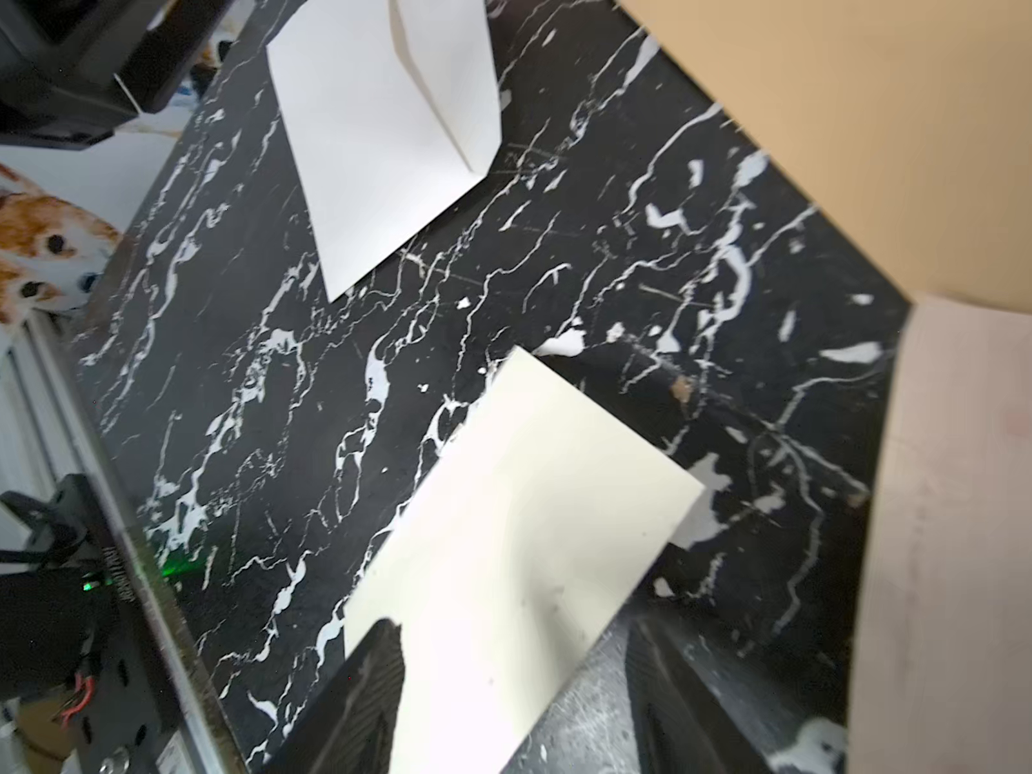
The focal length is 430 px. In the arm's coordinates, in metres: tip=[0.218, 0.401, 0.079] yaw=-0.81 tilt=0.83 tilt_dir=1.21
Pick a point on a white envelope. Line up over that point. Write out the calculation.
White envelope: pixel (380, 68)
Spot straight below the gripper: (582, 602)
Offset right in the picture ≈ -0.124 m
Offset up in the picture ≈ 0.274 m
Picture right, in the arm's axes = (cos(yaw), sin(yaw)) = (cos(-0.81), sin(-0.81)) = (0.689, -0.724)
Picture up, in the arm's axes = (-sin(yaw), cos(yaw)) = (0.724, 0.689)
Move = offset right × picture right + offset up × picture up = -0.124 × (0.689, -0.724) + 0.274 × (0.724, 0.689) = (0.113, 0.279) m
Target = tip + move = (0.218, 0.401) + (0.113, 0.279) = (0.331, 0.680) m
Length of the move = √(0.113² + 0.279²) = 0.301 m
Lined up already (within 0.02 m)? 0.301 ≥ 0.02, so no
